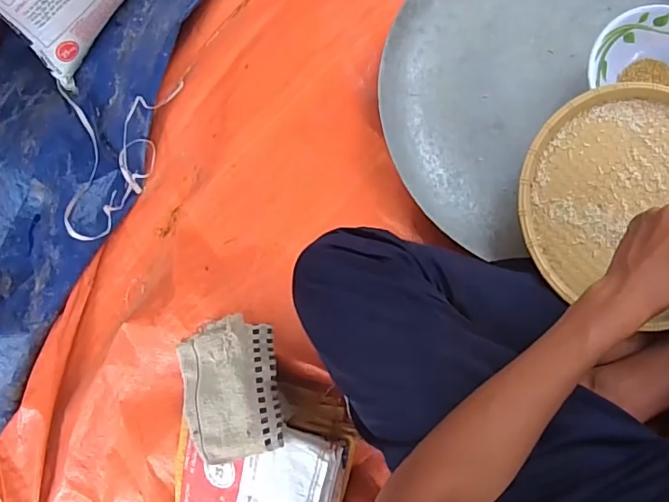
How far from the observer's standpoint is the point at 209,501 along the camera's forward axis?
2.227 ft

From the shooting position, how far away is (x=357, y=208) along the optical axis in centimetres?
72.1

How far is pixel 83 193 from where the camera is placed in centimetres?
90.0

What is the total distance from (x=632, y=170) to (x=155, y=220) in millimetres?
710

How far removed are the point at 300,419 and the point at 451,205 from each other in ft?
1.072

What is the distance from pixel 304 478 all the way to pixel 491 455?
30.2 cm

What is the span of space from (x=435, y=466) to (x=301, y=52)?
621mm

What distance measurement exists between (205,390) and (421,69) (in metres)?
0.498

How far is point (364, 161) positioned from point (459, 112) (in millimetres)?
140

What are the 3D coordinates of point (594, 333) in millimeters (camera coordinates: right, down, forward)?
(198, 63, 388)

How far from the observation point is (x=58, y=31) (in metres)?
0.884

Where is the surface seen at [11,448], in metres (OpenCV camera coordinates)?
(-0.616, 0.347, 0.859)

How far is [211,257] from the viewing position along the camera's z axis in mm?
777

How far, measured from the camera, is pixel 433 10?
68.5 cm

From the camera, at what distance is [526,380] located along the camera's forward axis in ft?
1.280

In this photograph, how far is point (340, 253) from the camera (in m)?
0.532

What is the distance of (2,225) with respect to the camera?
96.3 centimetres

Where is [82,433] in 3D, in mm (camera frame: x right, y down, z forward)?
(-430, 291, 822)
